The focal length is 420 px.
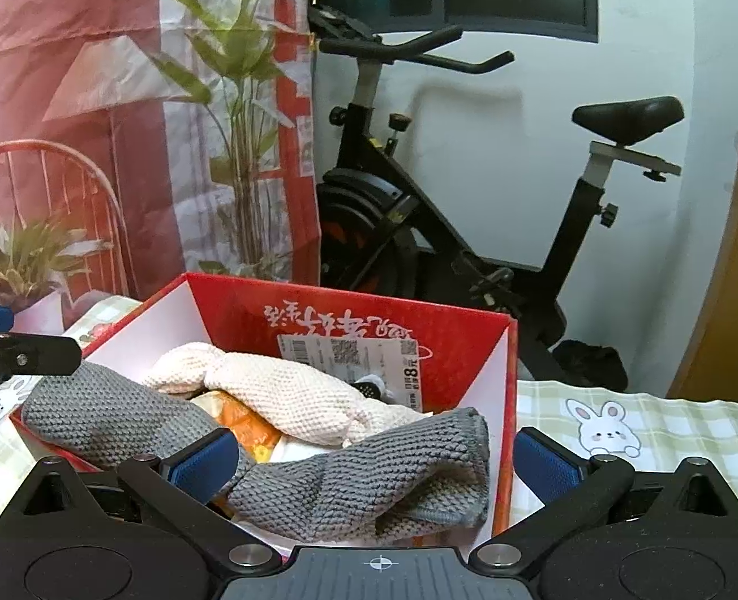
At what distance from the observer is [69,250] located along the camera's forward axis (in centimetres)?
55.1

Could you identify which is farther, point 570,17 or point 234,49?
point 570,17

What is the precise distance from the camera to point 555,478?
3.84 inches

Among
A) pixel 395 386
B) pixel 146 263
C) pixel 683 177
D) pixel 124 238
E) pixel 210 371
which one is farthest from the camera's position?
pixel 683 177

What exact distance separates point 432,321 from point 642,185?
985mm

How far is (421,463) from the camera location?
6.96 inches

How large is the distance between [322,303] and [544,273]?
71.7 centimetres

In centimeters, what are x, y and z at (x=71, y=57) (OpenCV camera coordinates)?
(-45.4, -38.3, 44.7)

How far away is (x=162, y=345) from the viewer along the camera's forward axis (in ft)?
1.16

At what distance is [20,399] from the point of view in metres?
0.40

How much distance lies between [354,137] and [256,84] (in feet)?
1.06

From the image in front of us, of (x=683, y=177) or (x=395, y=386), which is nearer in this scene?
(x=395, y=386)

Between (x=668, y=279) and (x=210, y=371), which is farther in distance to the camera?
(x=668, y=279)

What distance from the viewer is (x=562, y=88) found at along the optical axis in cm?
96.4

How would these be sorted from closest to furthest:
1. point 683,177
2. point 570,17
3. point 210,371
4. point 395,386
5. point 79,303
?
point 210,371
point 395,386
point 79,303
point 683,177
point 570,17

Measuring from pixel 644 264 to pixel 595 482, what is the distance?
1212 millimetres

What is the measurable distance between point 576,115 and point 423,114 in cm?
56.0

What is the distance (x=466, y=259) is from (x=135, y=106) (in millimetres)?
677

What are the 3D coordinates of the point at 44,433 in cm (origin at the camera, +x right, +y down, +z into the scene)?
(-18.4, 7.1, 17.7)

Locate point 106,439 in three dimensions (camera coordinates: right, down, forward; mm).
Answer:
(-145, 74, 190)

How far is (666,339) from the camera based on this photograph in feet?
2.62

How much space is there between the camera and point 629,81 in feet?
2.80

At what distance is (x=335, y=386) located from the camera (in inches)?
11.17
